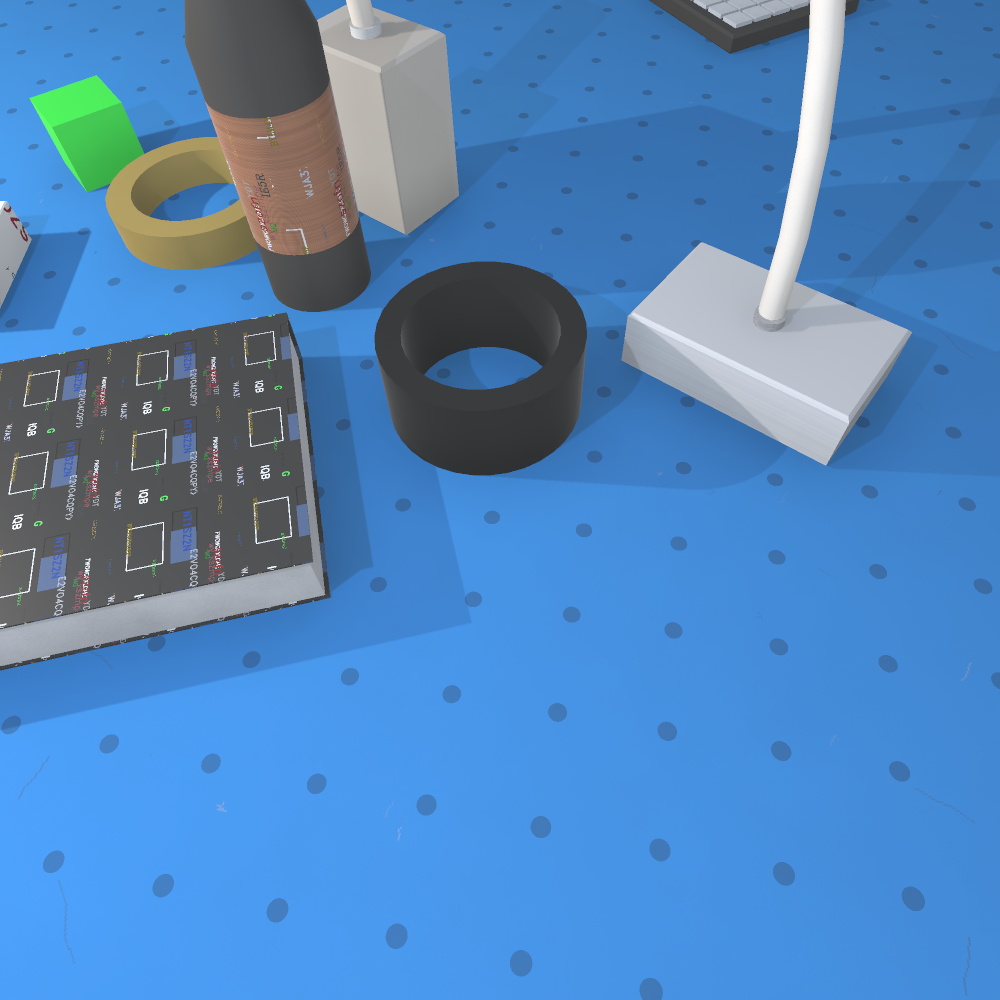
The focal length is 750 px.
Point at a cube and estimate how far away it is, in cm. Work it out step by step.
Position in the image: (89, 130)
Opposite edges: (57, 147), (124, 111)
Size in the image = sqrt((124 - 57)^2 + (147 - 111)^2) = 76 px
Actual size: about 4.9 cm
Distance = focal length * actual size / size in the image = 750 * 4.9 / 76 = 48.4 cm
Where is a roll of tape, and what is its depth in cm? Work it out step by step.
Position in the image: (477, 321)
Opposite edges: (480, 261), (480, 474)
Size in the image = 474 - 261 = 213 px
Actual size: about 11.1 cm
Distance = focal length * actual size / size in the image = 750 * 11.1 / 213 = 39.1 cm
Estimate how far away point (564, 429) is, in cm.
36.8
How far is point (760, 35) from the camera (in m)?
0.589
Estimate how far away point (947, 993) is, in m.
0.244
